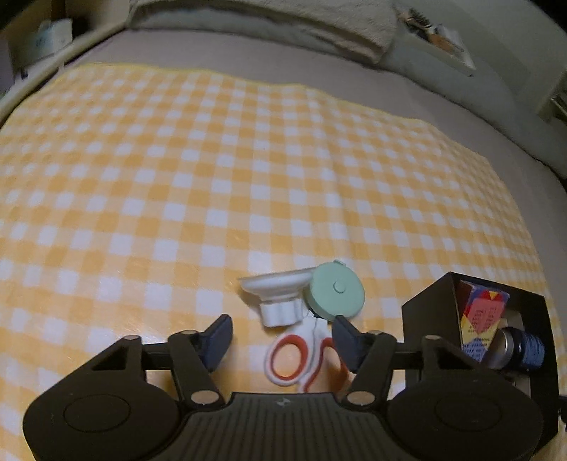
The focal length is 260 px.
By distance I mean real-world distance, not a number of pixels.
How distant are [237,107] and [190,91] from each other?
0.261ft

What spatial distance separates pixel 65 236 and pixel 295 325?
0.683 feet

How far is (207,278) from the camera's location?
0.20 m

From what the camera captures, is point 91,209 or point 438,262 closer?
point 91,209

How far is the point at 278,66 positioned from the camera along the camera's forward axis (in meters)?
0.44

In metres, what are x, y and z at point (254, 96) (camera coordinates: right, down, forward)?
(-0.043, -0.246, 0.347)

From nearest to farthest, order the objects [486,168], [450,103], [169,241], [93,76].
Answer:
1. [169,241]
2. [93,76]
3. [486,168]
4. [450,103]

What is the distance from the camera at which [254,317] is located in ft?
0.63

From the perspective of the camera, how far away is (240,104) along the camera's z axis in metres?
0.33

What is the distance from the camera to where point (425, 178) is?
0.34 metres

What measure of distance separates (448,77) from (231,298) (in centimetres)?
96.2

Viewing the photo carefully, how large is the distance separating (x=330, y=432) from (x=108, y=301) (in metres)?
0.18

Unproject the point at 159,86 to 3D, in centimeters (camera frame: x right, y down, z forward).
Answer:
(-18.5, -25.9, 30.4)

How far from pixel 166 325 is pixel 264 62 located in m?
0.53

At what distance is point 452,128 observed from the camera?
1.712ft

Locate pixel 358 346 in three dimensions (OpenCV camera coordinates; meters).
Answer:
(0.033, 0.038, 0.107)

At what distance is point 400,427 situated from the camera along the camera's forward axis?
1.86 inches

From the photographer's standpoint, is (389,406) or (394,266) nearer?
(389,406)

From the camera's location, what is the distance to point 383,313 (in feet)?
0.72

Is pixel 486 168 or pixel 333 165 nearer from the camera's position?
pixel 333 165

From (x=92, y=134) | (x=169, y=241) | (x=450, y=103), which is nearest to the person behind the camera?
(x=169, y=241)

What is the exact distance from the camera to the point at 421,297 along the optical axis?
0.20 metres

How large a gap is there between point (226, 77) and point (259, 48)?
0.25 metres
